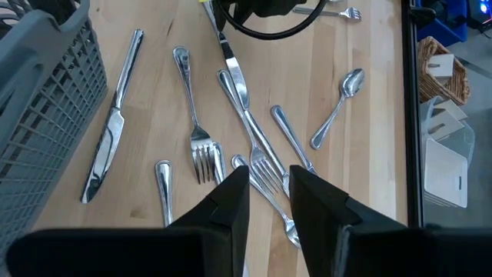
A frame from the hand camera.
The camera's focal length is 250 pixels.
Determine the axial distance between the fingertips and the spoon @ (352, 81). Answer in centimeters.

The spoon @ (352, 81) is 35.9 cm ahead.

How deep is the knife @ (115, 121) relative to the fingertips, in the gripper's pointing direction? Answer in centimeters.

18.7 cm ahead.

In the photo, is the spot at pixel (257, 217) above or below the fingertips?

In the photo, the spot at pixel (257, 217) is below the fingertips.

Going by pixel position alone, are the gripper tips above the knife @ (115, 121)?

No.

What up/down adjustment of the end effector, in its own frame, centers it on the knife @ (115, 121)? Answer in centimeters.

Shift 3.2 cm down.

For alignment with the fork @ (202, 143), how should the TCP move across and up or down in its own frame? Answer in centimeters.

The gripper should go 6.4 cm left and 6.3 cm down.

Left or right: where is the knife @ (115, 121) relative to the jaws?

Left for the knife @ (115, 121).

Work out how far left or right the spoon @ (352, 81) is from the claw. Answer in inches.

7.1 in right.

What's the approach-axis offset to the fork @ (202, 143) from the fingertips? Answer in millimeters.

Roughly 195 mm ahead of the tips.

